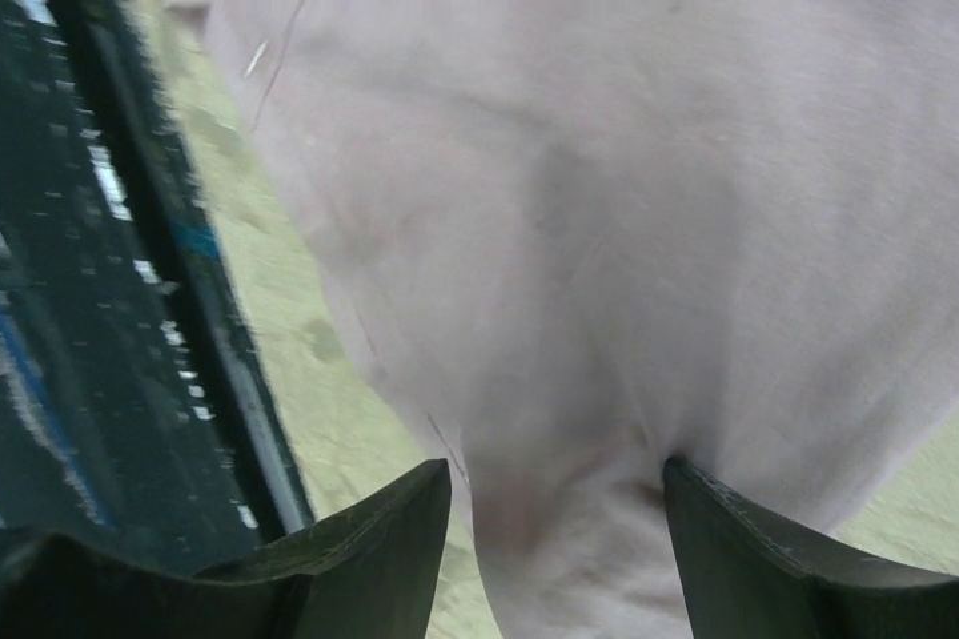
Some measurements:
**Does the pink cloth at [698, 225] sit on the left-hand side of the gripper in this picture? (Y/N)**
N

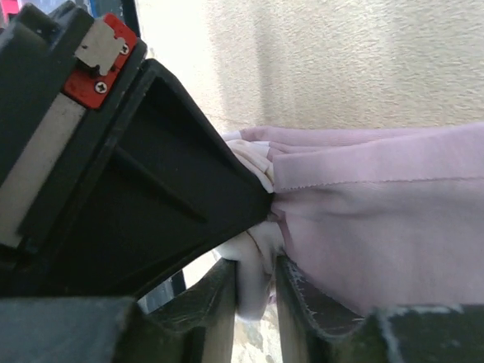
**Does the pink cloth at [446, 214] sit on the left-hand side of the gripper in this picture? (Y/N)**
N

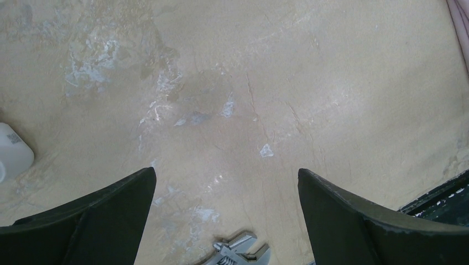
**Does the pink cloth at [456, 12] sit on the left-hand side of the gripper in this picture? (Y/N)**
N

